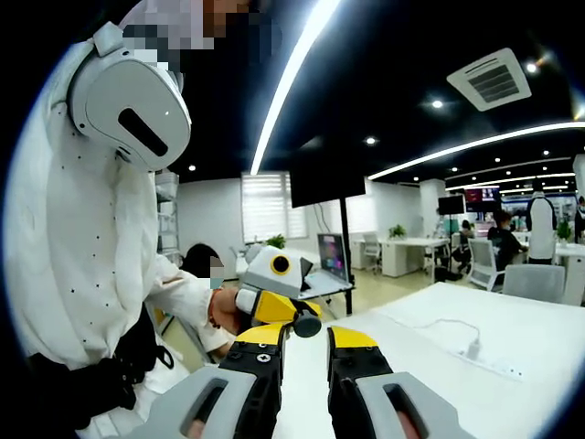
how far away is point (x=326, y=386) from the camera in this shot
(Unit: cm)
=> 36.4 cm
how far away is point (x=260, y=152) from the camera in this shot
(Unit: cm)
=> 321.2 cm
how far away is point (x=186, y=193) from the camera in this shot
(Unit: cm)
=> 397.0 cm
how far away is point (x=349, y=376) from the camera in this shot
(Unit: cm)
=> 6.1 cm
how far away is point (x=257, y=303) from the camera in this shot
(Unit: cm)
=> 16.5 cm
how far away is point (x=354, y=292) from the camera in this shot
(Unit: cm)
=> 322.3 cm
